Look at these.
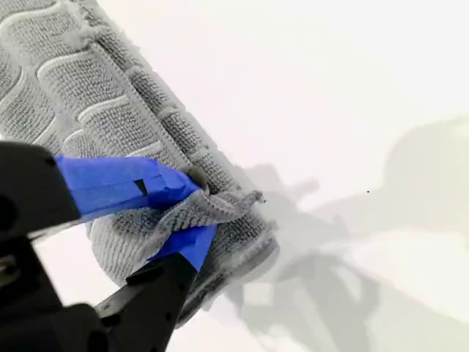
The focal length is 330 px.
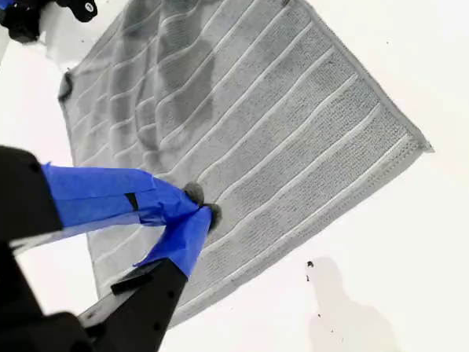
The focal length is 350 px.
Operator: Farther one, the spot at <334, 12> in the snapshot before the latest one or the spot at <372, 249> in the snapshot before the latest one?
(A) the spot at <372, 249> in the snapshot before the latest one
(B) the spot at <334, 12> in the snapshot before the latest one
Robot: A
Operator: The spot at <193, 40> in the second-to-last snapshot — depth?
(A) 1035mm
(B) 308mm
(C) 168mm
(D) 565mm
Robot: C
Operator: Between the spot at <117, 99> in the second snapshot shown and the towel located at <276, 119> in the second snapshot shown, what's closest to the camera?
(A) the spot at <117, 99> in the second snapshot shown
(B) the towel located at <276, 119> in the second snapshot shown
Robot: B
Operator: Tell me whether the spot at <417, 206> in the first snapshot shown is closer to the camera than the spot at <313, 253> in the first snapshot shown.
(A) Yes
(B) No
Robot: A
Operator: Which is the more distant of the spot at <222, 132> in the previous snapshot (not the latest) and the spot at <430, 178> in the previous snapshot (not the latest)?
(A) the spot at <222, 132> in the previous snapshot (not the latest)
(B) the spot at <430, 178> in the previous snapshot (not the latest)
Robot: A
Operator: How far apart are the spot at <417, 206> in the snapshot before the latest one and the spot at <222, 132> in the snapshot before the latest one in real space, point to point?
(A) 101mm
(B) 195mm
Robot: A
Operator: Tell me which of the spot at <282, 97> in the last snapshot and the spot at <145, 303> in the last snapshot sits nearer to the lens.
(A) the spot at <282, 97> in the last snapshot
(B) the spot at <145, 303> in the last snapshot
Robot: B
